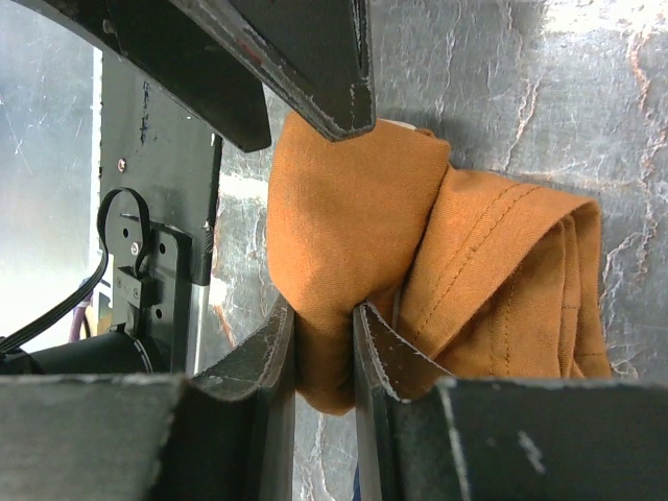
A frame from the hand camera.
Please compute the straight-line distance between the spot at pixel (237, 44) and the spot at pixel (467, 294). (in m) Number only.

0.084

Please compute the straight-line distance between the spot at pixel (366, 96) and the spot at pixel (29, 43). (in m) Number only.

0.359

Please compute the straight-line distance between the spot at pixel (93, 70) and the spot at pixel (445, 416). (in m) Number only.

0.315

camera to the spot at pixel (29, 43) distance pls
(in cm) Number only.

32.0

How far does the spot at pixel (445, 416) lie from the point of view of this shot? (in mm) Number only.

41

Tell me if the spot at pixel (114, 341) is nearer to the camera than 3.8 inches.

no

